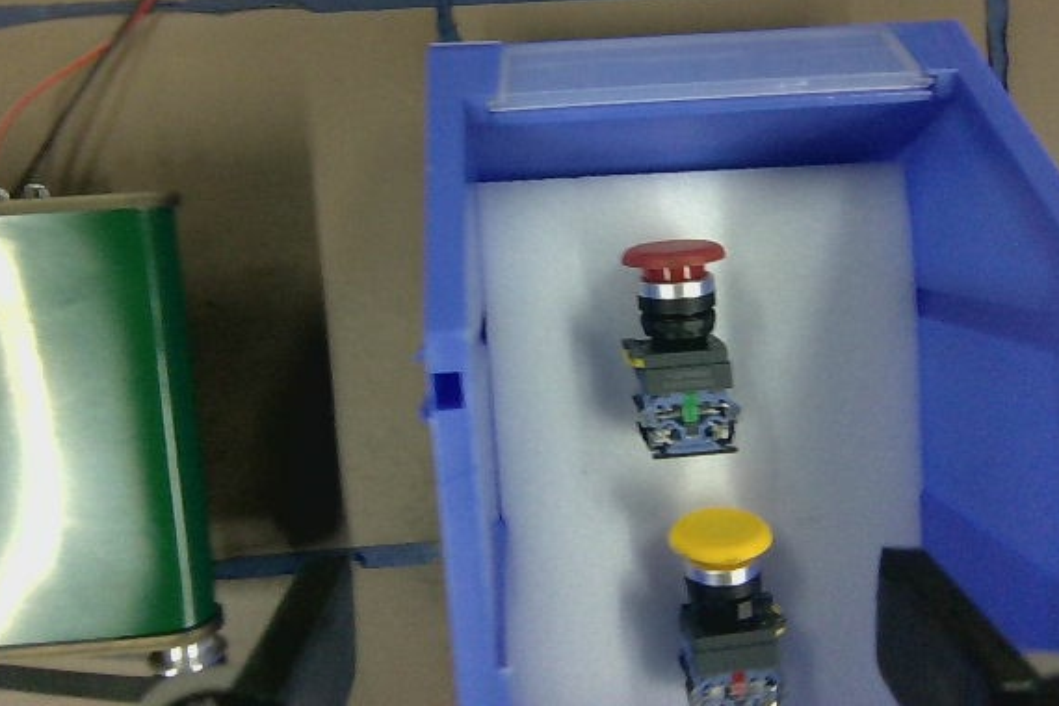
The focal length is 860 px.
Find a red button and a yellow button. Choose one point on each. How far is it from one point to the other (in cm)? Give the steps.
Red button: at (680, 259), depth ≈ 32.5 cm
Yellow button: at (714, 537), depth ≈ 34.0 cm
Difference in the image plane ≈ 11.1 cm
Depth difference = 34.0 - 32.5 = 1.5 cm
Distance = sqrt(difference in the image plane^2 + depth difference^2) = sqrt(11.1^2 + 1.5^2) = 11.2 cm
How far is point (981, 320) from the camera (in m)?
0.319
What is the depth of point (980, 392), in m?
0.324
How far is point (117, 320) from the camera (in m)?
0.298
